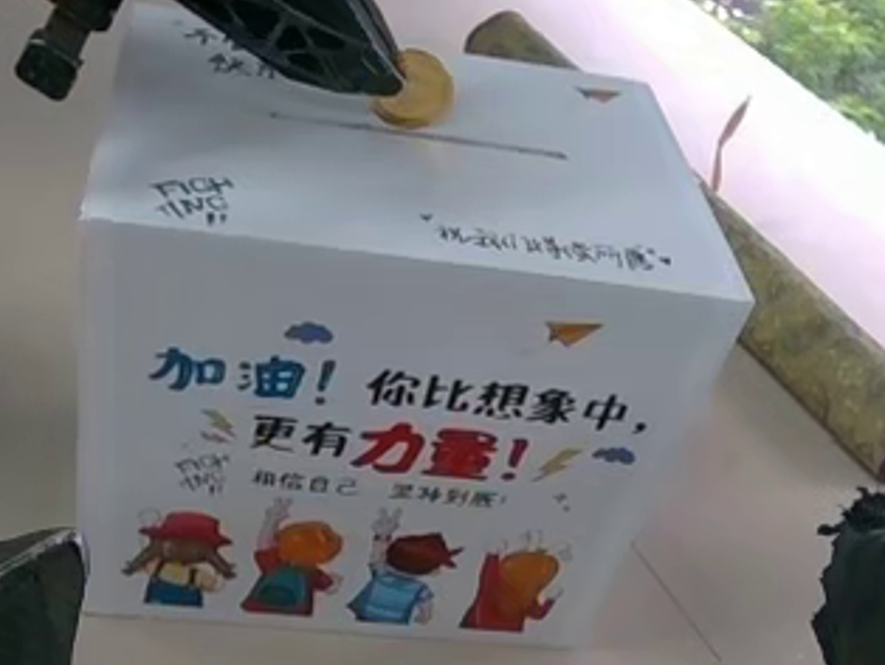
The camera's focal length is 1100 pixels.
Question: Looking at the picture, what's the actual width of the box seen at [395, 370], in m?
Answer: Roughly 0.174 meters.

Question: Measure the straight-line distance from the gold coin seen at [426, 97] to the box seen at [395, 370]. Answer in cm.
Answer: Roughly 8.7 centimeters.

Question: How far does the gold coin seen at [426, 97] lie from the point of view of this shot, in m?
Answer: Roughly 0.325 meters.

